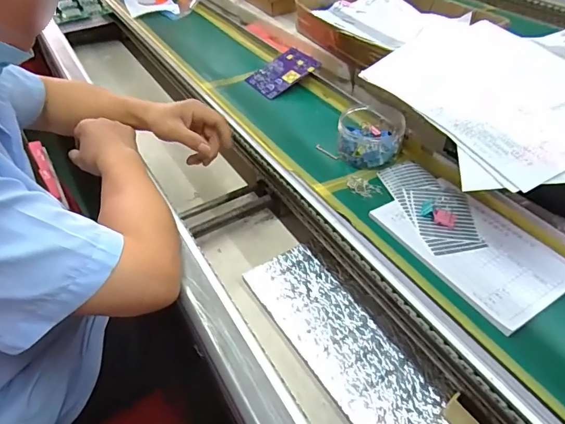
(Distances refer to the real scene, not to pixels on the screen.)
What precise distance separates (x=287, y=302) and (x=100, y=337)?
295 millimetres

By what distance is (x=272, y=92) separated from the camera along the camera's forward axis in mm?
778

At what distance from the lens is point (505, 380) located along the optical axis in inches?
15.72

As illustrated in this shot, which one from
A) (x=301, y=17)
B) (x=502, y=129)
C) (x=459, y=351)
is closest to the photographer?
(x=459, y=351)

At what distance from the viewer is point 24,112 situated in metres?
0.63

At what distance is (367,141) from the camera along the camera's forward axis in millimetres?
618

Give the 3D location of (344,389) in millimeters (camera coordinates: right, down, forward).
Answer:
(74, 213, 496)

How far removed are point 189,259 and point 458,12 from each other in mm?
716

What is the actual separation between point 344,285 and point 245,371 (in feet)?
0.78

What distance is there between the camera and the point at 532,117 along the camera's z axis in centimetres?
49.0

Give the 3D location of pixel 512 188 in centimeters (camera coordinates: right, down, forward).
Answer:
(24.1, -2.4, 44.5)

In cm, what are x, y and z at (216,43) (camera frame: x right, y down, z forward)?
(-18.3, -46.4, 112.0)

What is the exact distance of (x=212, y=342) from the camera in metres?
0.41

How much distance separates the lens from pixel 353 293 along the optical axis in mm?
584

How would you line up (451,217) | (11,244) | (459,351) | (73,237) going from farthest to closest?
(451,217), (459,351), (73,237), (11,244)

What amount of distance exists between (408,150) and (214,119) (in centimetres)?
30.1

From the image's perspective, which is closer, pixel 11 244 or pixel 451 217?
pixel 11 244

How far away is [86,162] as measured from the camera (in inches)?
22.90

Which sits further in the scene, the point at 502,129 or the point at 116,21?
the point at 116,21

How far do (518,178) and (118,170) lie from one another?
46.8 cm

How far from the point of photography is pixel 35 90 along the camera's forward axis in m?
0.64

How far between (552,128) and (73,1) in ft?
4.03

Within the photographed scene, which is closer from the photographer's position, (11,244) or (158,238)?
(11,244)
